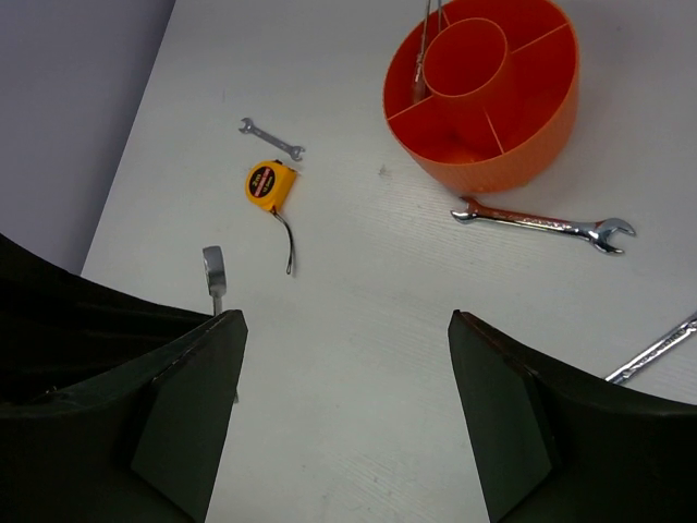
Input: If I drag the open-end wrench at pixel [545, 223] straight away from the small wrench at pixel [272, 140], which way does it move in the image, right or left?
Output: right
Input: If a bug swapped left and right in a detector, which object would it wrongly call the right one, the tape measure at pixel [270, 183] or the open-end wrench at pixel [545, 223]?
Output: the tape measure
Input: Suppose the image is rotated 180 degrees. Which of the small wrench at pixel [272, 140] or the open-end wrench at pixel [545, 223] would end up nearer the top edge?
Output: the open-end wrench
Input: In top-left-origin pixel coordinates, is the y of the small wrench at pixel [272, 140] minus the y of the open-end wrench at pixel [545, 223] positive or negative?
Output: negative
